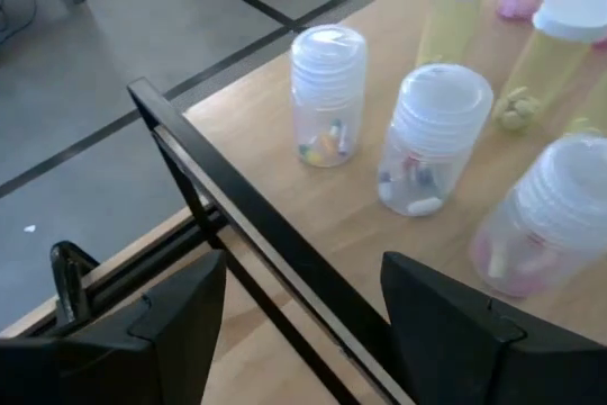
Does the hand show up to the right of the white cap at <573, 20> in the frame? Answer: no
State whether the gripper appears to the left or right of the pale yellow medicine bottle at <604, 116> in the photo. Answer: left
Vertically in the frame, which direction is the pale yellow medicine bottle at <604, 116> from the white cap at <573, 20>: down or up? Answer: down
